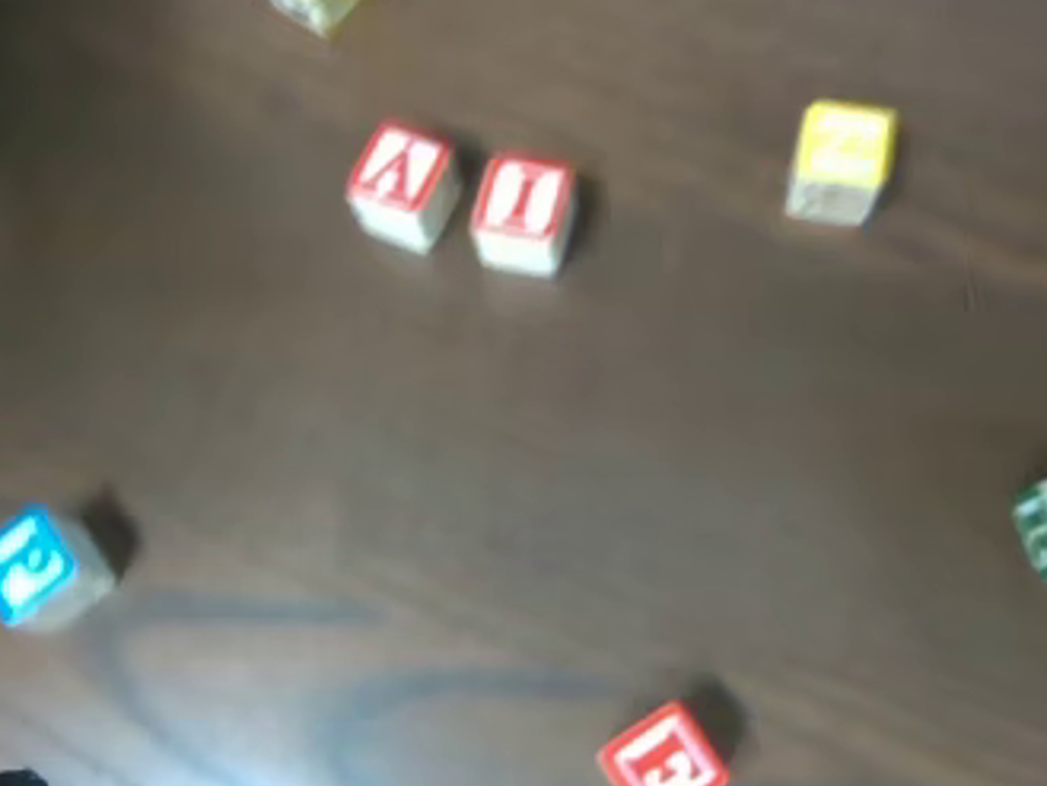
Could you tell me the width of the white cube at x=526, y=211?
35mm
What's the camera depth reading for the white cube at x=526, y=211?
369mm
